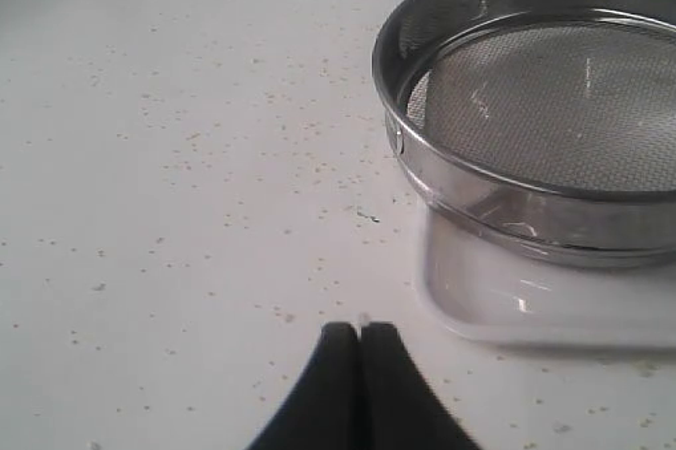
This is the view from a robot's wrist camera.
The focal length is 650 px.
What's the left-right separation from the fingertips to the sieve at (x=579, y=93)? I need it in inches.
right by 4.7
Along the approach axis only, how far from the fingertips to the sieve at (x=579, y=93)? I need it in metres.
0.240
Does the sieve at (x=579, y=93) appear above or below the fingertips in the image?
above
